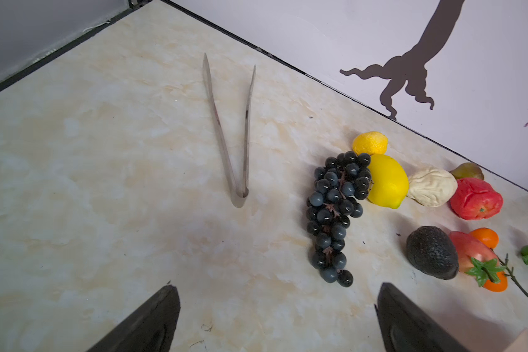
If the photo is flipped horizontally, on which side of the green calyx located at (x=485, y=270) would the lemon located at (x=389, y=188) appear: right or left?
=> right
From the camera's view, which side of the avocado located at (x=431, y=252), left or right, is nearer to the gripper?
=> left
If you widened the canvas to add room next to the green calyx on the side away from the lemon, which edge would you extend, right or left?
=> right
